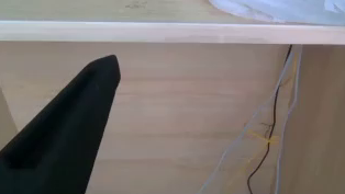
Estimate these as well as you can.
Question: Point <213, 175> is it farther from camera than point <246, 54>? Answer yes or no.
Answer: Yes.

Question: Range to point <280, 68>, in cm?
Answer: 80.7 cm.

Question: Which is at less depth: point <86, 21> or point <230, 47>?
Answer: Point <86, 21>.

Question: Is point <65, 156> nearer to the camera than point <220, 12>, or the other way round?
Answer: Point <65, 156>.

